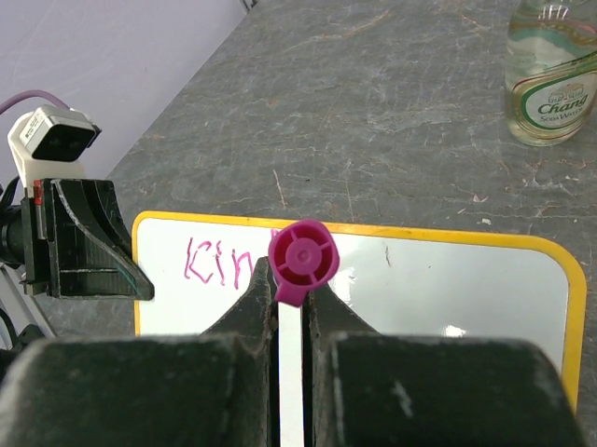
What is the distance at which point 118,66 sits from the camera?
0.680 meters

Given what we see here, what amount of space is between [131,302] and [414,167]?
0.374 meters

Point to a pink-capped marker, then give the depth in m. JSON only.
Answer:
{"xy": [302, 261], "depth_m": 0.089}

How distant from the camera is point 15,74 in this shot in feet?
1.884

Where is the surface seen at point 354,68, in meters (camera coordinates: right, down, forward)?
(0.081, -0.218, 0.507)

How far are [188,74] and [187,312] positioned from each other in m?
0.661

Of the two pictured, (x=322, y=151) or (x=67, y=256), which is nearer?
(x=67, y=256)

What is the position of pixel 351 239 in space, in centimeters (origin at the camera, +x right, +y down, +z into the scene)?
(2.9, 0.8, 19.9)

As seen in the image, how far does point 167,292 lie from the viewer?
0.284m

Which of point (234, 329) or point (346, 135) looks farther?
point (346, 135)

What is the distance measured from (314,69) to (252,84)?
0.377ft

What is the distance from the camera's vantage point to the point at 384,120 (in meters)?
0.431

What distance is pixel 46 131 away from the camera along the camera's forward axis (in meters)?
0.290

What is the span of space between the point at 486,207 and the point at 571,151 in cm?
8.7

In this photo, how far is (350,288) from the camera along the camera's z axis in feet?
0.657

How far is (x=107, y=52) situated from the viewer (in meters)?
0.659

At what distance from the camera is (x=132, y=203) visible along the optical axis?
57.2 cm

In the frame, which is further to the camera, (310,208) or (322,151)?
(322,151)
